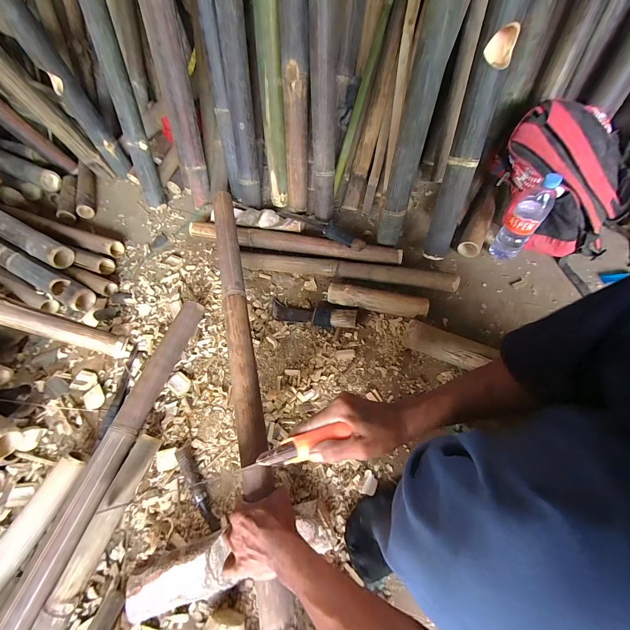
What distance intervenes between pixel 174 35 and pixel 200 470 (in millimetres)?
1011

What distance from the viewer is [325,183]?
78.6cm

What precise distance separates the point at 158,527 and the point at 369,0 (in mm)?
1405

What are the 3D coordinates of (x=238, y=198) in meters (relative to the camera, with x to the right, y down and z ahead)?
(-0.260, -0.396, 0.951)

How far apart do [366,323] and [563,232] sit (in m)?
0.524

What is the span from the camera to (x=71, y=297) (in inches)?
29.74

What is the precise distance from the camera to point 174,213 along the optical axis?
0.983m

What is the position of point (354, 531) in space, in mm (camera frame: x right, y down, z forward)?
(69, 377, 487)

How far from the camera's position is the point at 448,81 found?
0.775 metres

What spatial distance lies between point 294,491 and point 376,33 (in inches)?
44.24

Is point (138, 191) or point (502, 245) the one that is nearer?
point (502, 245)

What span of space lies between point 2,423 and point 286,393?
0.573 metres

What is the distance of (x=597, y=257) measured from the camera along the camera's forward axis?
2.271 feet

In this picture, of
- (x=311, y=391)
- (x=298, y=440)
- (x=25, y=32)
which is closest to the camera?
(x=298, y=440)

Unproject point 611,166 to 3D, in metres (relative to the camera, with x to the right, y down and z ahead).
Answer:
(0.778, -0.390, 0.735)

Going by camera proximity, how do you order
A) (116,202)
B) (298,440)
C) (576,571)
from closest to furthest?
(576,571), (298,440), (116,202)

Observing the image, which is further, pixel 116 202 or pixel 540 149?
pixel 116 202

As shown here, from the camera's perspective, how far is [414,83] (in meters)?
0.580

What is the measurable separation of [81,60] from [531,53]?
153.3 centimetres

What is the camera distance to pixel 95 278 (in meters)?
0.807

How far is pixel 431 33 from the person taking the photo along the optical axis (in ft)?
1.678

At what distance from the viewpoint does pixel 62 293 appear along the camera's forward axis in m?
0.780

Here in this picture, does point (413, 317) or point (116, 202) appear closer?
point (413, 317)
